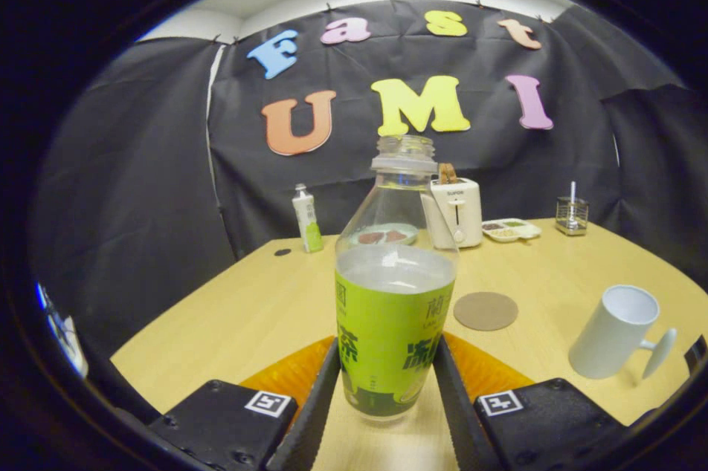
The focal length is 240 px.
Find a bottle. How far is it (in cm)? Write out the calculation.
Position in the image: (395, 248)
Opposite edges: (335, 278), (454, 278)
Apparent size = 454 − 335 = 119 px
Physical size ≈ 5.4 cm
Distance from the camera = focal length × physical size ÷ apparent size = 240 × 5.4 ÷ 119 = 10.9 cm
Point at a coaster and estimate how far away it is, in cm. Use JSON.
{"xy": [484, 311], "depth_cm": 31.4}
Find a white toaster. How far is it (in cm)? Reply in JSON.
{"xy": [454, 195], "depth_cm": 49.3}
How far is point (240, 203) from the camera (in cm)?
83.8
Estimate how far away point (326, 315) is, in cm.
36.3
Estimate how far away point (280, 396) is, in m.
0.068
